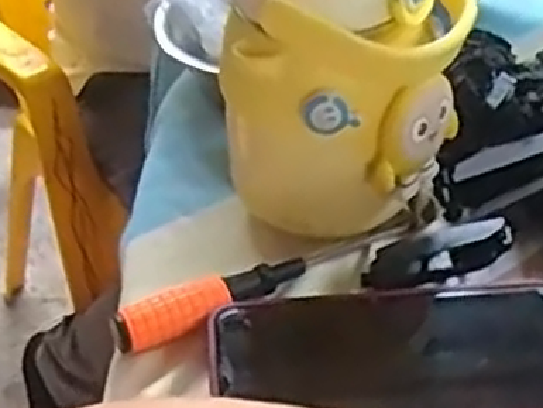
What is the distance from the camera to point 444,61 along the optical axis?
1.350ft

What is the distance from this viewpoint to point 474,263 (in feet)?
1.510

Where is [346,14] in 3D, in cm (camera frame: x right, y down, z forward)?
(3.2, -8.0, 39.8)

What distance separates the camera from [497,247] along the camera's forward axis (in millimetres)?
460

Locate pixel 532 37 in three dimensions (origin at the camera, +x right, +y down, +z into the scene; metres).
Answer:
(0.169, -0.109, 0.619)

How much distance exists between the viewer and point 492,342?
0.417 meters

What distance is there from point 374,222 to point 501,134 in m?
0.084

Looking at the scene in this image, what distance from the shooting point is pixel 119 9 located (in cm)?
104.6

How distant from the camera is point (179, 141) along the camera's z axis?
566 mm

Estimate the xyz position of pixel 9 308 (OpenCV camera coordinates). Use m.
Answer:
(-0.457, 0.182, 1.624)

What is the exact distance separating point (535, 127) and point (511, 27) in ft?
0.538

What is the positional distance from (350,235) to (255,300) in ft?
0.212

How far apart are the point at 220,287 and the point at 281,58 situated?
0.362ft

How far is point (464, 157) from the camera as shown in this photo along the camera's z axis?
503 millimetres

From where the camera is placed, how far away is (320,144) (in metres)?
0.440

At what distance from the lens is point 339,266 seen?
1.552ft

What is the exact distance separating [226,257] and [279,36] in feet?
0.460
